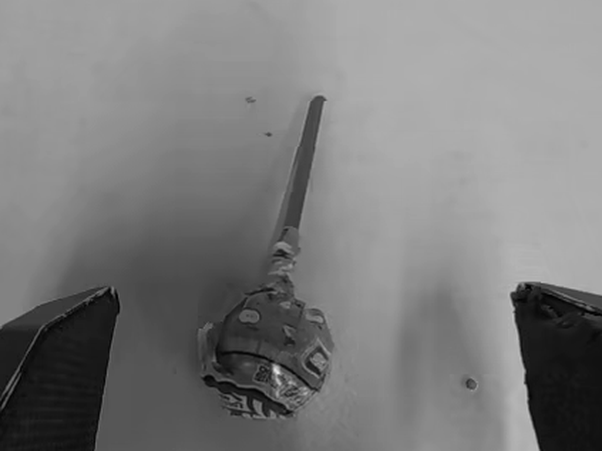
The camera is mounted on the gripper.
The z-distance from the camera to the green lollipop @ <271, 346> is 9.7 centimeters.
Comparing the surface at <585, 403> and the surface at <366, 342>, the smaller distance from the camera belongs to the surface at <585, 403>.
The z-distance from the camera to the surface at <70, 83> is 14.7 centimeters.
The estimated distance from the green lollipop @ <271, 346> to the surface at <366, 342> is 2.9 centimeters.
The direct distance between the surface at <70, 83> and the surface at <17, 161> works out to 2.7 centimeters.
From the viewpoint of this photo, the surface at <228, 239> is 12.8 centimeters away.
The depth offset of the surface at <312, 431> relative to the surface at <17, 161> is -2.5 centimeters.
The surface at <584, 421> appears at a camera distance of 7.8 centimeters.
